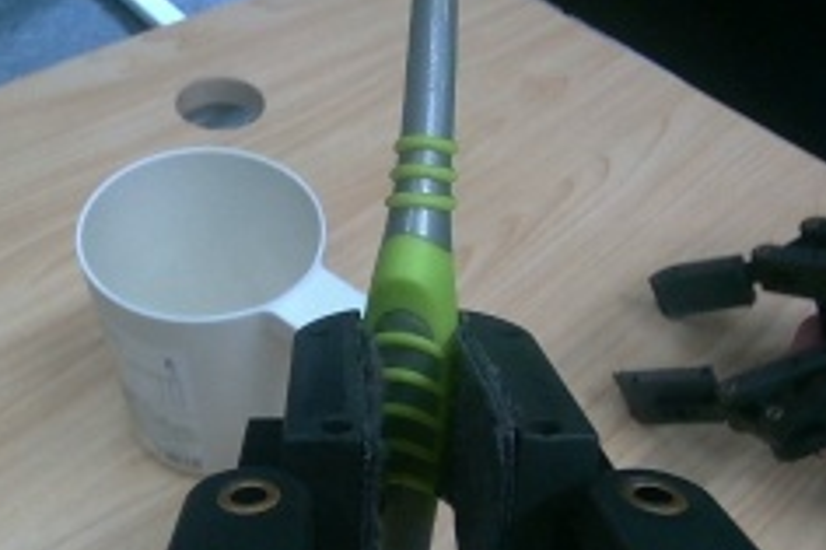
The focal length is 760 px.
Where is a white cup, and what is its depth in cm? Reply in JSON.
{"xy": [208, 275], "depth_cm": 29.0}
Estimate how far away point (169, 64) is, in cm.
45.0
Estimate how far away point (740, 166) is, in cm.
43.6
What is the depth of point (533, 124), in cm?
44.1
